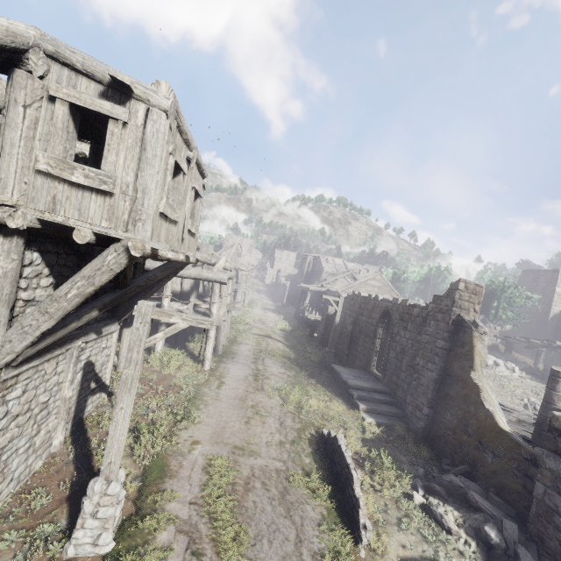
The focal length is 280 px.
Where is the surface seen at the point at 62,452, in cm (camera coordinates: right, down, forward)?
(-570, 451, 734)

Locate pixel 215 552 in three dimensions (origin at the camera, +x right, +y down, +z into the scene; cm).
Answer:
(-131, 544, 561)

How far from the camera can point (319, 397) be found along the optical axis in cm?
1362

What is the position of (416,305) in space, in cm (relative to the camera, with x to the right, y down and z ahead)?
(691, 127, 1422)

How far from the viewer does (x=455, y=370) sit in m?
11.1

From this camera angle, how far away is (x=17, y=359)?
5227mm

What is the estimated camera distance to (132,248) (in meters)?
5.04

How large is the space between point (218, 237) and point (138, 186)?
60.1m

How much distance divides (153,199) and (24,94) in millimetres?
2574

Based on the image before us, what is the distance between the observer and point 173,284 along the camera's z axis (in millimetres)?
16156

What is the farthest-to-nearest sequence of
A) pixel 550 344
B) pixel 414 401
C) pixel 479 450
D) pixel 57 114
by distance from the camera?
1. pixel 550 344
2. pixel 414 401
3. pixel 479 450
4. pixel 57 114

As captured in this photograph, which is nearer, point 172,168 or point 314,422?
point 172,168

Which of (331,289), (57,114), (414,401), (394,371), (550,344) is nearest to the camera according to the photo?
(57,114)

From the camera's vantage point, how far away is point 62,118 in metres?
4.96

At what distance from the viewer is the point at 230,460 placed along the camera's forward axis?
8.09 m

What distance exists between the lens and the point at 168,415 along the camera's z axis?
9773 millimetres

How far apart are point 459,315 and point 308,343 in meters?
14.3

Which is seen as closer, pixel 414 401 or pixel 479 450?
pixel 479 450

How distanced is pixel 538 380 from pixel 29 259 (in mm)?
30992

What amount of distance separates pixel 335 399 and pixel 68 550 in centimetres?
1113

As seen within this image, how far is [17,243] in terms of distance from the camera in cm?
496

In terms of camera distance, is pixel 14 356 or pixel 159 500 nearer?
pixel 14 356

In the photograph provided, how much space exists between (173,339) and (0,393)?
433 inches
